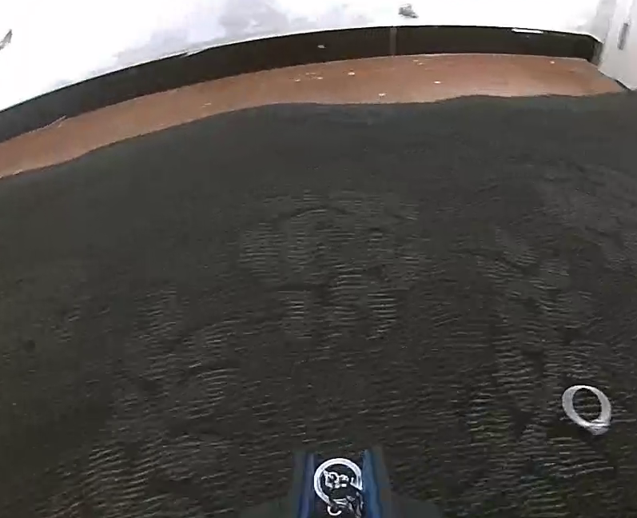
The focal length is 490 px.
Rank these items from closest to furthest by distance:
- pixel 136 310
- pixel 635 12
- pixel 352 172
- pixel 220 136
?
pixel 136 310, pixel 352 172, pixel 220 136, pixel 635 12

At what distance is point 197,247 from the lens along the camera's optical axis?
23.6 centimetres

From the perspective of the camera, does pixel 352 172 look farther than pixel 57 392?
Yes

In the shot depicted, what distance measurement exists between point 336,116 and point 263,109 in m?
0.054

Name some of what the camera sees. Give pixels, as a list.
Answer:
- small silver ring [338,480]

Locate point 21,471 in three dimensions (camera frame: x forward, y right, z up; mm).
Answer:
(156, -120, -79)

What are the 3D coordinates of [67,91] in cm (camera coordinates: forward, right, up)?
(129.0, -74.9, 53.4)

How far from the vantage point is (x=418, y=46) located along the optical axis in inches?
57.83

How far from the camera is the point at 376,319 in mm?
201

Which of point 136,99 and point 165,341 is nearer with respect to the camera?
point 165,341

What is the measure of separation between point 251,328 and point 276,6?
4.437 ft

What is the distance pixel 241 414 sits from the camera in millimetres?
173

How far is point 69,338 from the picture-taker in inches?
7.92

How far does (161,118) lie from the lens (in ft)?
4.146

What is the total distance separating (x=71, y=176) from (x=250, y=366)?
7.94 inches

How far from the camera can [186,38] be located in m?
1.303

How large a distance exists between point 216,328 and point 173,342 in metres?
0.020

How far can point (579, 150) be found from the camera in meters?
0.298
